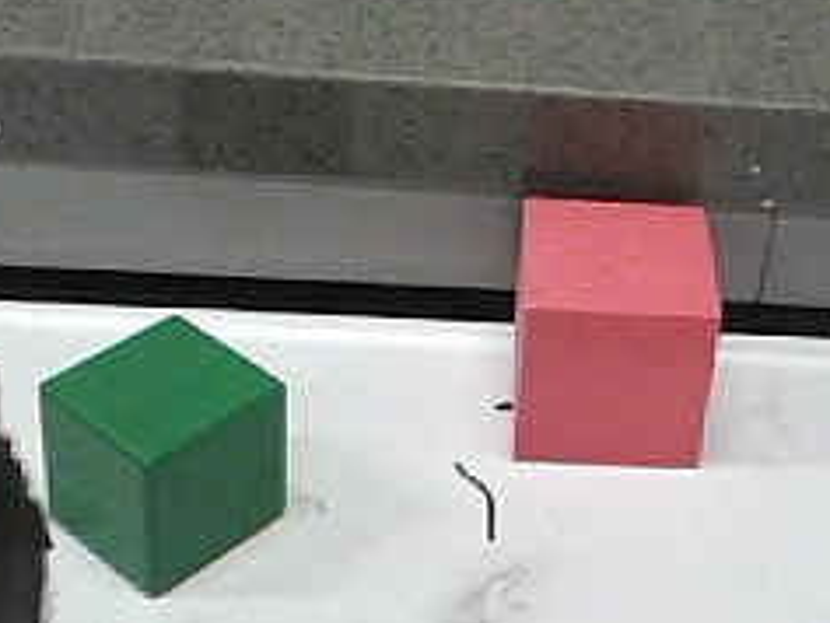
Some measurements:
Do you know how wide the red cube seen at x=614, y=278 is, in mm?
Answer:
60 millimetres
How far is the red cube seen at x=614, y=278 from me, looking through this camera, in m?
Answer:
0.521 metres
